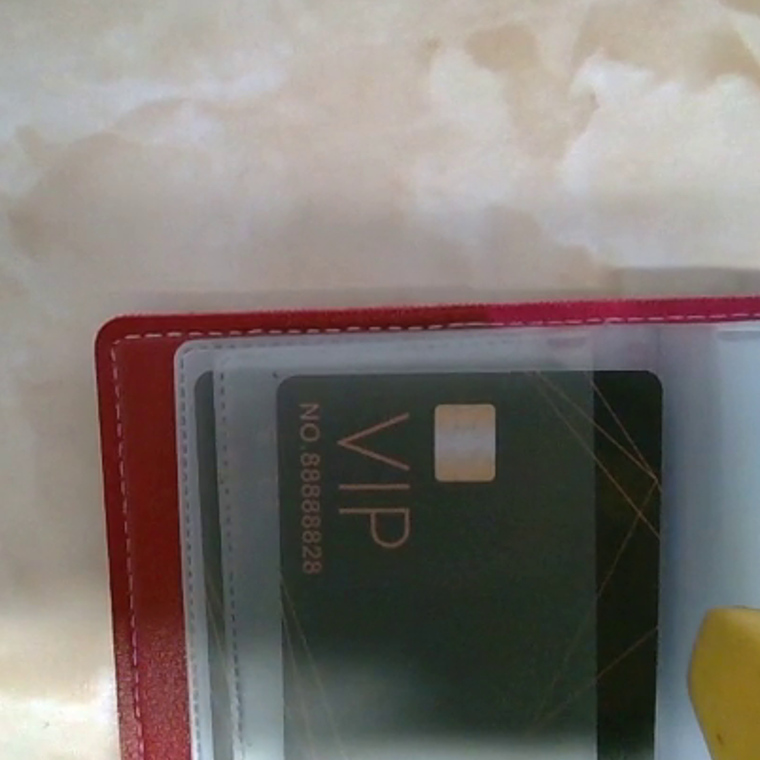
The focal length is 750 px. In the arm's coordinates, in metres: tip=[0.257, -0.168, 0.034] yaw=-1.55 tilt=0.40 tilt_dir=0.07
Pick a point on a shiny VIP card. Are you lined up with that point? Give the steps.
Shiny VIP card: pixel (471, 552)
Where the gripper would land: (324, 594)
Error right in the image ≈ 0.021 m
Error up in the image ≈ 0.007 m
Image right, in the arm's axes = (cos(yaw), sin(yaw)) = (cos(-1.55), sin(-1.55)) = (0.021, -1.000)
Image up, in the arm's axes = (-sin(yaw), cos(yaw)) = (1.000, 0.021)
Move = error right × image right + error up × image up = 0.021 × (0.021, -1.000) + 0.007 × (1.000, 0.021) = (0.007, -0.021) m
Goal = tip + move = (0.257, -0.168) + (0.007, -0.021) = (0.264, -0.189) m
Length of the move = √(0.007² + (-0.021)²) = 0.022 m
Lined up (within 0.02 m)? 0.022 ≥ 0.02, so no
